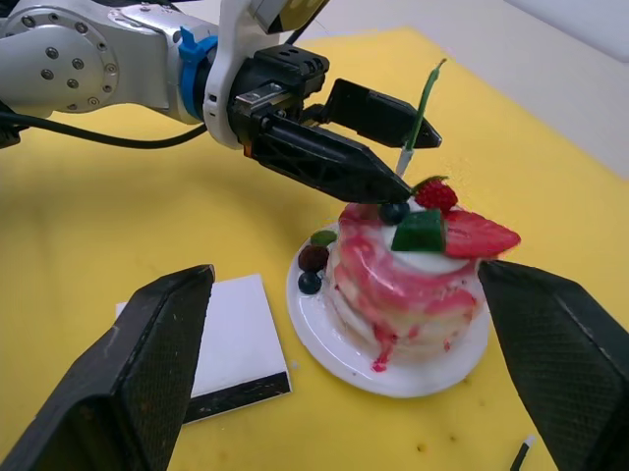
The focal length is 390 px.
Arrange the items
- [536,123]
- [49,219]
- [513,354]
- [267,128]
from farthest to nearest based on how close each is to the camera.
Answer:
[536,123]
[49,219]
[267,128]
[513,354]

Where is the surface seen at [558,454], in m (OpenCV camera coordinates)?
(0.045, 0.041, 0.070)

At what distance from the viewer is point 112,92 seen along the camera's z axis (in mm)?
214

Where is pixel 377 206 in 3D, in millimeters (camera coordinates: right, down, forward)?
(31, -13, 191)

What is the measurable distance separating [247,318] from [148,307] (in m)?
0.153

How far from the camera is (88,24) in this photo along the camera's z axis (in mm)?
191

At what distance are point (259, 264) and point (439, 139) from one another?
0.137 metres

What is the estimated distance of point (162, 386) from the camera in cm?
6.9

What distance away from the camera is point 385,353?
200 millimetres

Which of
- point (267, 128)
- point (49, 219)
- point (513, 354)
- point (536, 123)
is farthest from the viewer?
point (536, 123)

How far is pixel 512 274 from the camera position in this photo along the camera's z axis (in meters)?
0.088

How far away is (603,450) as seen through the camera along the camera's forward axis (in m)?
0.061

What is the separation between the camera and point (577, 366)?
0.066 m

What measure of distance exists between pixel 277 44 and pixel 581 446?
0.702 ft

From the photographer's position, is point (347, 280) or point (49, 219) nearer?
point (347, 280)

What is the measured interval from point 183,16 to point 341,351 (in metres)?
0.204

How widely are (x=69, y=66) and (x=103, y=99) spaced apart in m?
0.024

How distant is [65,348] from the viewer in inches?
7.95

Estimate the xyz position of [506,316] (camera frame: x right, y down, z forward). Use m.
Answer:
(0.044, 0.020, 0.089)

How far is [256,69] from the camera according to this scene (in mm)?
193

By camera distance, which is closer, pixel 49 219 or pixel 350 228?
pixel 350 228

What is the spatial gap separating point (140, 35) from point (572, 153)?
0.387 meters

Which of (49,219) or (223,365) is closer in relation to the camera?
(223,365)
